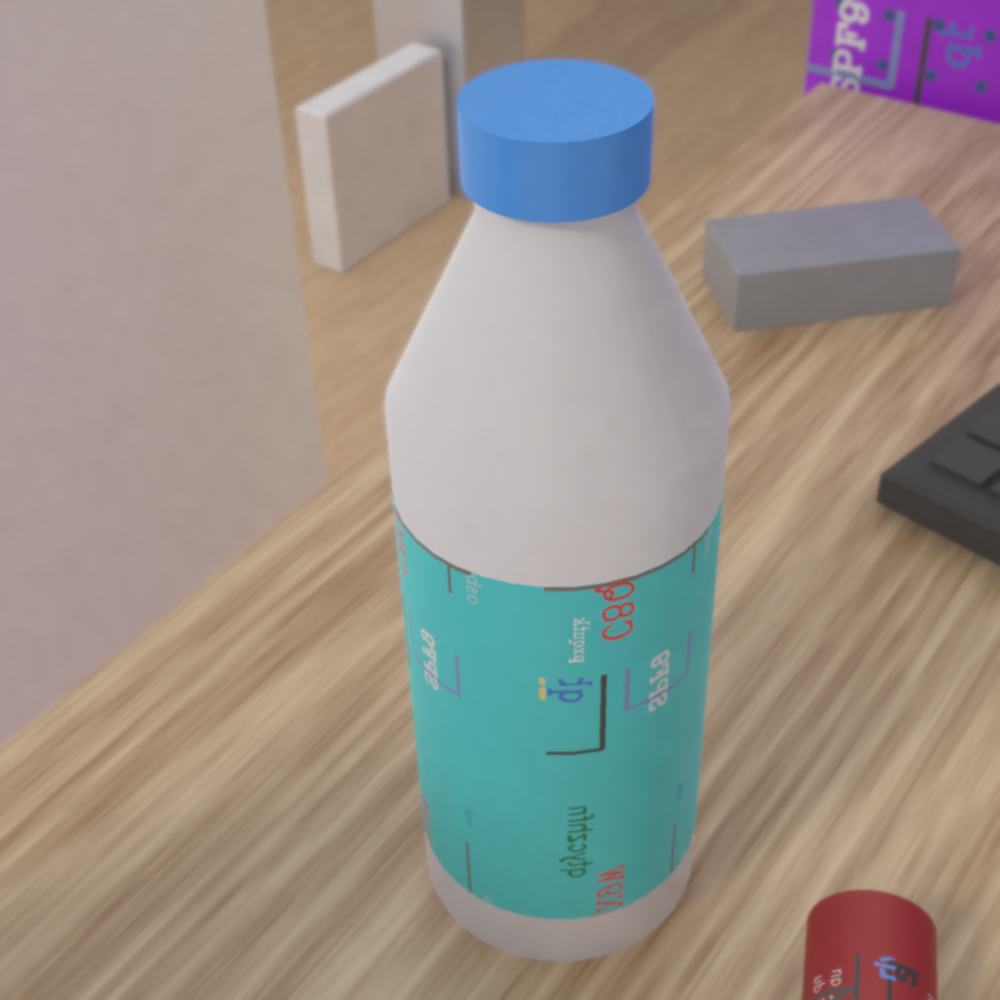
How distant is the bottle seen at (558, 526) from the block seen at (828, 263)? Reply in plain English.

The segment joining the block seen at (828, 263) and the bottle seen at (558, 526) has a length of 11.2 inches.

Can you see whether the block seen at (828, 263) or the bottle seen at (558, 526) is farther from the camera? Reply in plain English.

Comparing the block seen at (828, 263) with the bottle seen at (558, 526), the object at greater depth is the block.

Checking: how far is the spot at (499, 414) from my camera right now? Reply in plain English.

The range from the camera to the spot at (499, 414) is 9.3 inches.

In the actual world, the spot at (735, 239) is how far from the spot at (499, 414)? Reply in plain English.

The vector from the spot at (735, 239) to the spot at (499, 414) has a length of 11.5 inches.

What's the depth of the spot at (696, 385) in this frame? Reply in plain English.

The spot at (696, 385) lies at roughly 9.7 inches from the camera.

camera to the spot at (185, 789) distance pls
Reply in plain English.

The spot at (185, 789) is at a depth of 14.1 inches.

